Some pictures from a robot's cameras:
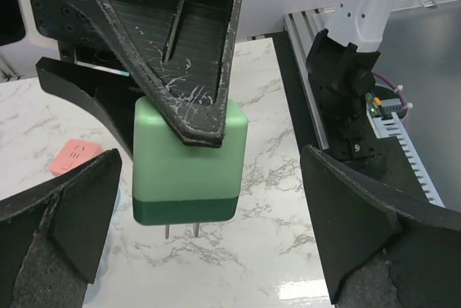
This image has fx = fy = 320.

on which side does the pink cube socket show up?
left
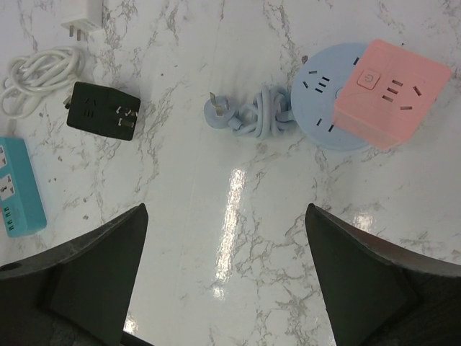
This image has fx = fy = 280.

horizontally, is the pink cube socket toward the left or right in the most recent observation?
right
